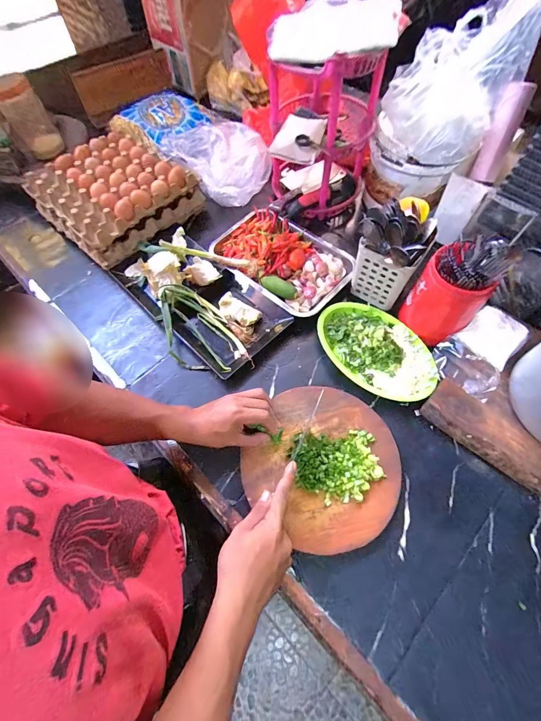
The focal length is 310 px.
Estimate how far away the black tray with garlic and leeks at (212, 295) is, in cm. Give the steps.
Edges: (140, 252), (252, 363)
Physical size ≈ 33.3 cm
Size in the image = sqrt((252 - 140)^2 + (363 - 252)^2) = 158 px
Depth = focal length * physical size / size in the image = 310 * 33.3 / 158 = 65.3 cm
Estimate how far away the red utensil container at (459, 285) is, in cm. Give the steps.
Edges: (504, 239), (422, 341)
Physical size ≈ 23.0 cm
Size in the image = sqrt((504 - 422)^2 + (341 - 239)^2) = 131 px
Depth = focal length * physical size / size in the image = 310 * 23.0 / 131 = 54.4 cm
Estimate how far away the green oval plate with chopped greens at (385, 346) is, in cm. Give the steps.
Edges: (322, 312), (433, 392)
Physical size ≈ 26.0 cm
Size in the image = sqrt((433 - 322)^2 + (392 - 312)^2) = 137 px
Depth = focal length * physical size / size in the image = 310 * 26.0 / 137 = 58.8 cm
